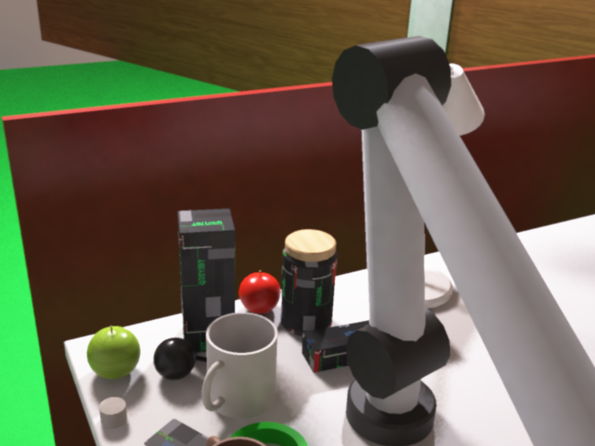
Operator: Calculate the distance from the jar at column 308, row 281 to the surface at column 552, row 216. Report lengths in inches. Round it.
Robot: 47
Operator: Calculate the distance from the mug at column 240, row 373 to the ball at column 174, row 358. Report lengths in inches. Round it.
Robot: 4
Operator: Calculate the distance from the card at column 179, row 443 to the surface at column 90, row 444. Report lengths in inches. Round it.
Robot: 32
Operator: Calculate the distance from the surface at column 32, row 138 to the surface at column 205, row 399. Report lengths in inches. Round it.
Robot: 24
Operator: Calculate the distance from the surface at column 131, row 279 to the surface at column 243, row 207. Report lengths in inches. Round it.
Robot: 11
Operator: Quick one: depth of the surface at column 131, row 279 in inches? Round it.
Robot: 56
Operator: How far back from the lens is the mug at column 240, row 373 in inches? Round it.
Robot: 33
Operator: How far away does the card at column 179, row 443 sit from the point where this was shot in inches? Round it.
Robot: 33
